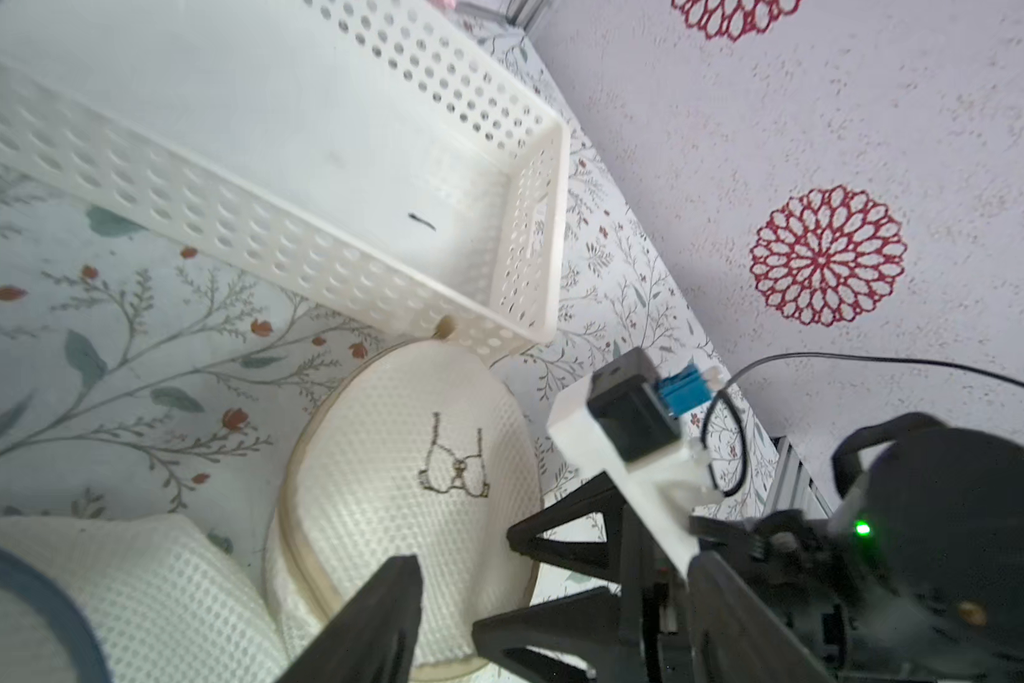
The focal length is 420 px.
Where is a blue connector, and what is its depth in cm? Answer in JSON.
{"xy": [683, 391], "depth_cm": 16.8}
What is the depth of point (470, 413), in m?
0.229
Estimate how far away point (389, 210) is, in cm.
32.5
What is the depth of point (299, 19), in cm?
33.5
